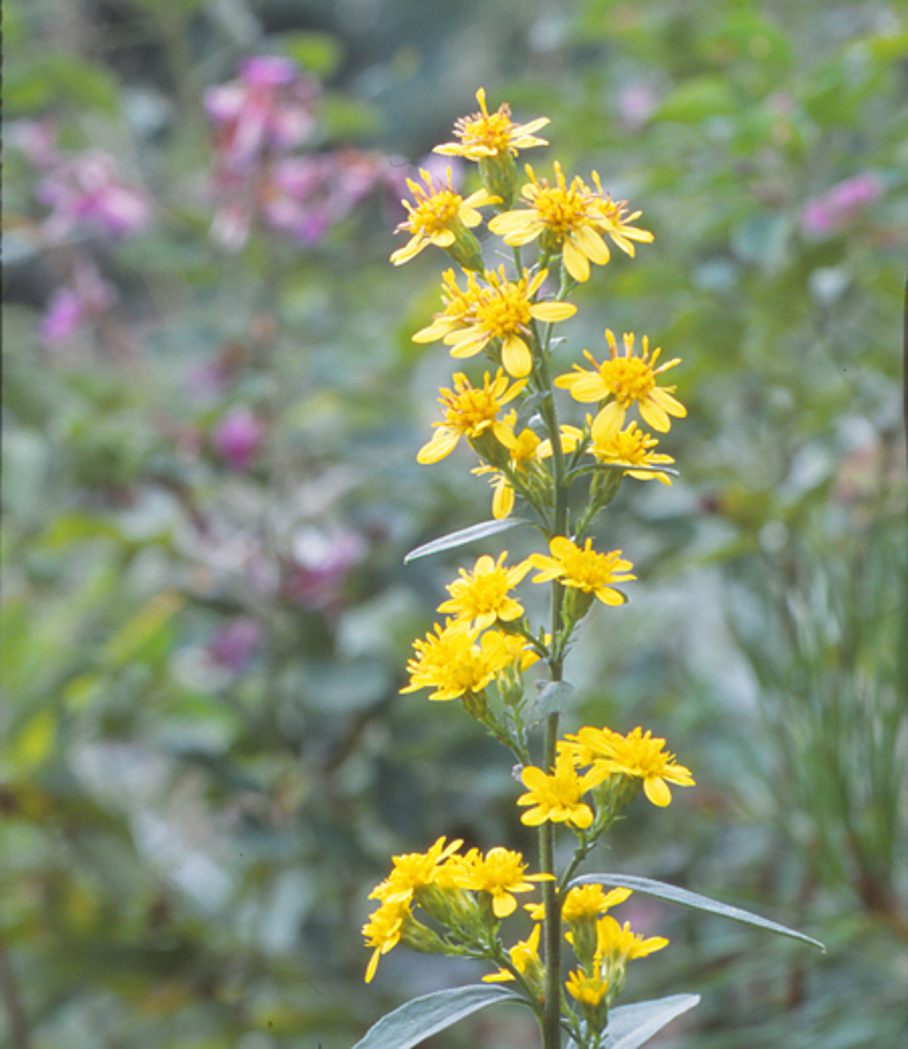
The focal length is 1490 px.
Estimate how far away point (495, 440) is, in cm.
17.6
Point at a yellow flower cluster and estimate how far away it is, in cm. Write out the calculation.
Location: (565, 559)
Opposite edges: (525, 124), (549, 1043)
Size in the image = √((549 − 525)² + (1043 − 124)²) = 919 px
Real size ≈ 10.8 cm
Depth = focal length × real size ÷ size in the image = 1490 × 10.8 ÷ 919 = 17.5 cm
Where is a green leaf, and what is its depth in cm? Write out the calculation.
Location: (691, 902)
Opposite edges: (576, 878), (824, 947)
Size in the image = √((824 − 576)² + (947 − 878)²) = 257 px
Real size ≈ 2.8 cm
Depth = focal length × real size ÷ size in the image = 1490 × 2.8 ÷ 257 = 16.2 cm
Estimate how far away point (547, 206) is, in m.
0.175
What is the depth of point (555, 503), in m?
0.174
